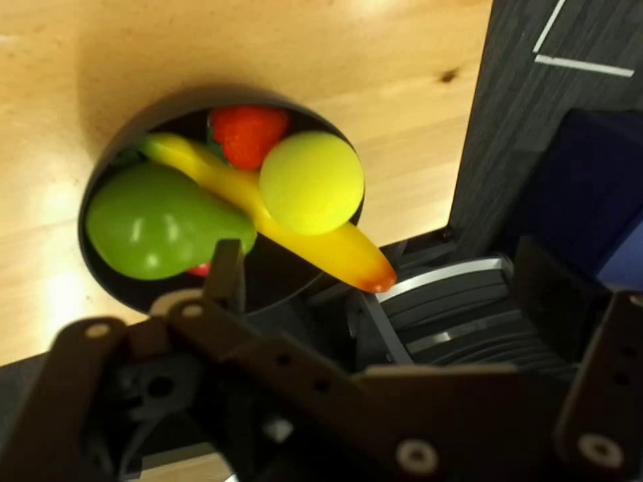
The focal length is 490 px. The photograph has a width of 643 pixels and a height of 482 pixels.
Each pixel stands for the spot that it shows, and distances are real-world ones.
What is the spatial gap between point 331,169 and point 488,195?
1.891 m

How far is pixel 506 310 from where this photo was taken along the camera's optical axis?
56.24 inches

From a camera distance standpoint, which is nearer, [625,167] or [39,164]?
[39,164]

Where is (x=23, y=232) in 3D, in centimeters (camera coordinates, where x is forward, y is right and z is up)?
(31.7, -19.6, 0.6)

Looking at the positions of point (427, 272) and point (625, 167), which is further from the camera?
point (625, 167)

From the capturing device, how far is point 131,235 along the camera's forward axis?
0.831ft

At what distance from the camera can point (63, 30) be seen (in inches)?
9.90

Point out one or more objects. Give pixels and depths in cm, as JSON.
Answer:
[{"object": "yellow-green ball", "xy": [313, 183], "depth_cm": 28.0}, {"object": "banana", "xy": [239, 191], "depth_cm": 30.3}, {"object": "black bowl", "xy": [277, 278], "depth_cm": 34.5}]

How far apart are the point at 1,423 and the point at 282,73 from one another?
196.8 centimetres

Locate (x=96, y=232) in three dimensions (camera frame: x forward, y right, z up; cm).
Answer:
(25.5, -11.8, 0.4)

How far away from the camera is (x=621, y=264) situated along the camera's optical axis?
6.133 feet

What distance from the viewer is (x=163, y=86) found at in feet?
0.953

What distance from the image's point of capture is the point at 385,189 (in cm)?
42.4

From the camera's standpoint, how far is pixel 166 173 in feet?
0.886

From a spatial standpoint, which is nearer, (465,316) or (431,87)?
(431,87)

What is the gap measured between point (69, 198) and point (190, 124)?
0.305ft

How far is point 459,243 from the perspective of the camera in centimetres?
219.7

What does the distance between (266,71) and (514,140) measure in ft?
5.782
